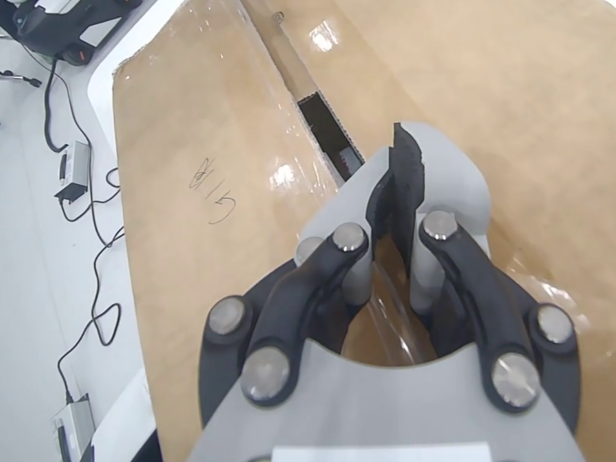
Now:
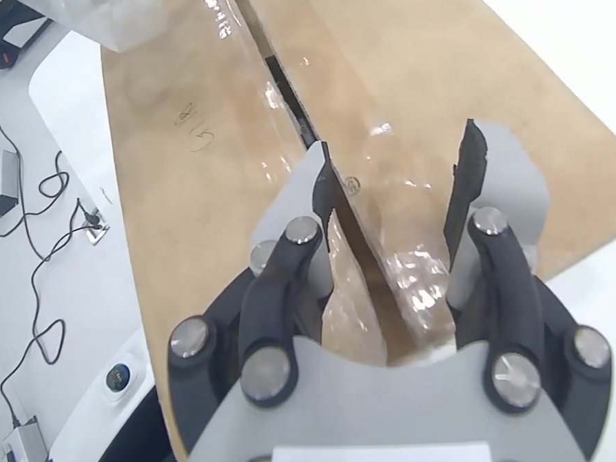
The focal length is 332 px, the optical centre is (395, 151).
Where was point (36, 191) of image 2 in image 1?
[103, 180]
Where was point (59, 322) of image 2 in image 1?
[116, 306]
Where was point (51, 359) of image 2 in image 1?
[106, 341]
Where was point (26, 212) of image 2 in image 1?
[94, 199]
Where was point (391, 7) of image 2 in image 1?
[445, 26]
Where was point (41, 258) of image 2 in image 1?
[104, 244]
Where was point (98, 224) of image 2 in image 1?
hidden
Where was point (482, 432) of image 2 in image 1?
on the gripper
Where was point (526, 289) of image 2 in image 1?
on the gripper
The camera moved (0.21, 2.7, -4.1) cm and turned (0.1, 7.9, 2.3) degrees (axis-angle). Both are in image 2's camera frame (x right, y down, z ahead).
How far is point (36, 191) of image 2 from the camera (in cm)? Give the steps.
Same point in image 1: (103, 180)
Lens distortion: too large to triangulate
Depth ≈ 124.6 cm
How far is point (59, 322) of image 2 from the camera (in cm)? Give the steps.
Same point in image 1: (116, 306)
Lens distortion: too large to triangulate
Depth ≈ 102.3 cm
